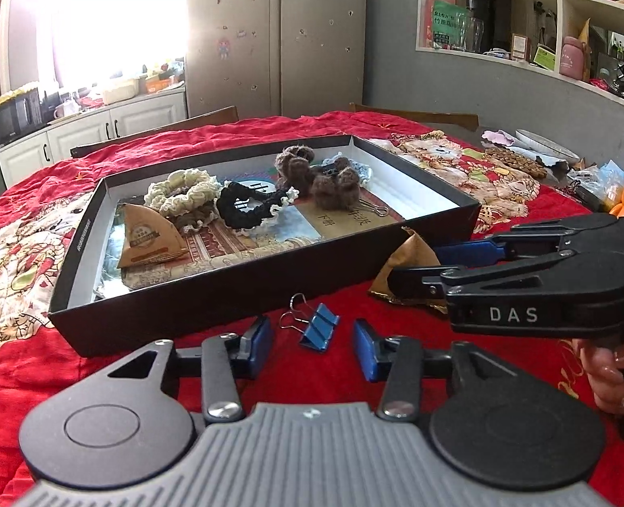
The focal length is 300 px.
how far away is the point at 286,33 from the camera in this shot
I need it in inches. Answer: ~44.6 inches
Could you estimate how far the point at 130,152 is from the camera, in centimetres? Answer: ~45.0 centimetres
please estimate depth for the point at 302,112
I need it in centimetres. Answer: ~139.2 centimetres
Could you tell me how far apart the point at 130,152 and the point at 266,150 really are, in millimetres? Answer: ~302 millimetres
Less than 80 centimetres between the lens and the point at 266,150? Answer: Yes
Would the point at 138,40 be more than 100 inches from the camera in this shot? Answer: No
